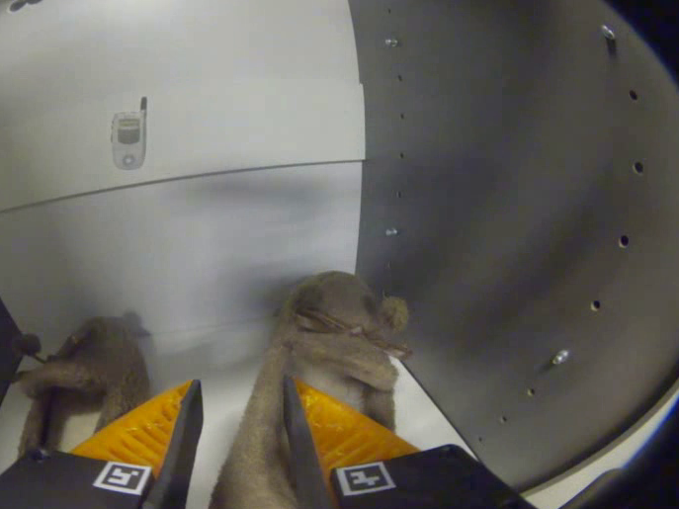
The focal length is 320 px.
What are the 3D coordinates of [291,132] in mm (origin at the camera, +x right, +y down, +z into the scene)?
(-32, -105, 227)

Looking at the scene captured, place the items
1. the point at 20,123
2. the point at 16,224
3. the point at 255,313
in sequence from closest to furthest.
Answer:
the point at 20,123 < the point at 16,224 < the point at 255,313

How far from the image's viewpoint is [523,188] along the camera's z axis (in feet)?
0.416

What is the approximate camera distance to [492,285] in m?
0.157

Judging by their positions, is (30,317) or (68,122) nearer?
(68,122)

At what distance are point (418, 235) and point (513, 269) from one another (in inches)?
3.24

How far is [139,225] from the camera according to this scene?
20.8cm

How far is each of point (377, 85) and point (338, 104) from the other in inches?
1.47

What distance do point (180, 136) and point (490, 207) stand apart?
20.2cm

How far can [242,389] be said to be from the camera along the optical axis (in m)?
0.200

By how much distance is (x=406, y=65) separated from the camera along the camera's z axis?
0.563 ft

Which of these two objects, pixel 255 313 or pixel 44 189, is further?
pixel 255 313

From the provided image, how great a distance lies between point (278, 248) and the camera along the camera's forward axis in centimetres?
26.7

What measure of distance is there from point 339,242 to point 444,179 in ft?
0.436

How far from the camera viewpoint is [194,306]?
25.8 centimetres

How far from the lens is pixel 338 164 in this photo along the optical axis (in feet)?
0.834

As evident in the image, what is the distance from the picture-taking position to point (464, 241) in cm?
17.5

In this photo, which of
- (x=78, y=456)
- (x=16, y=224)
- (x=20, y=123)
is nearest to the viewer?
(x=78, y=456)

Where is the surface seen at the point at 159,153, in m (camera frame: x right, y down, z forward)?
(-0.122, -0.084, 0.192)

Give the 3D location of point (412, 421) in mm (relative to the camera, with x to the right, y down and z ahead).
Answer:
(56, 125, 187)

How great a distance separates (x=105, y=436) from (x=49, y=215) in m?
0.203

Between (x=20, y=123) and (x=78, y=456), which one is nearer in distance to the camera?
(x=78, y=456)

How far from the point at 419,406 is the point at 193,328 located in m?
0.208
